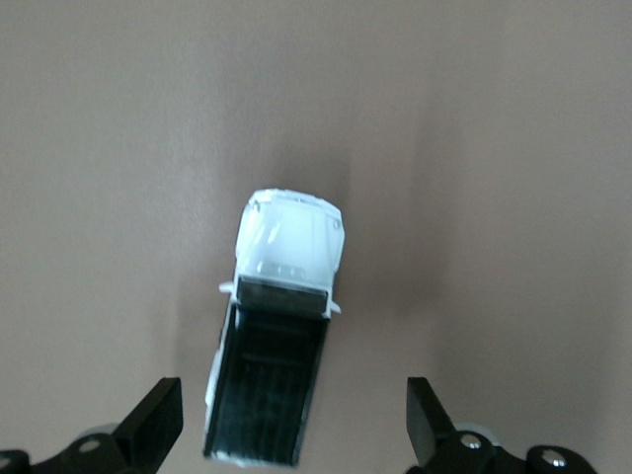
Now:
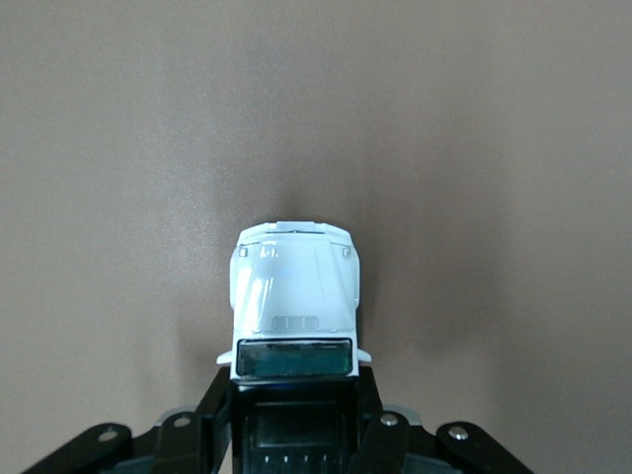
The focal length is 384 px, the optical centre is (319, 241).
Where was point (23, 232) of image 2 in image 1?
[78, 172]
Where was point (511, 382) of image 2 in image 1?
[461, 346]
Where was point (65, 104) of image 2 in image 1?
[129, 69]
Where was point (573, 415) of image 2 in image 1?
[506, 378]
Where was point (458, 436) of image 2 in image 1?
on the gripper
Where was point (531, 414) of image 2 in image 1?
[474, 374]
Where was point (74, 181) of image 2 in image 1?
[128, 134]
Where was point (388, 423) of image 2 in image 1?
on the gripper
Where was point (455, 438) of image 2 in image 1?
on the gripper
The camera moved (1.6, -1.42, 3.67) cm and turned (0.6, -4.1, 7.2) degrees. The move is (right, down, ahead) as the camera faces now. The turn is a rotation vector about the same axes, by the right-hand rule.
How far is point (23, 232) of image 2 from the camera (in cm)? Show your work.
In image 1: (78, 172)
Lens distortion: small
Without the rotation = (78, 172) rotated by (-0.6, 4.1, -7.2) degrees = (109, 207)
Disparity in x = 109 - 23 = 86 px
Pixels from centre = 109 - 319 = -210 px
Depth = (focal length · move right - pixels from centre · move ahead) / disparity = (384 · 1.6 - (-210) · 3.67) / 86 = (614.4 - (-770.7)) / 86 = 1385.1 / 86 = 16.1 cm
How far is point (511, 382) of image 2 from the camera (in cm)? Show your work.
In image 1: (461, 346)
Lens distortion: small
Without the rotation = (461, 346) rotated by (-0.6, 4.1, -7.2) degrees = (506, 333)
Disparity in y = 333 - 382 = -49 px
Pixels from centre = 333 - 241 = 92 px
Depth = (focal length · move down - pixels from centre · move ahead) / disparity = (384 · (-1.42) - 92 · 3.67) / (-49) = (-545.28 - 337.64) / (-49) = -882.92 / (-49) = 18.0 cm
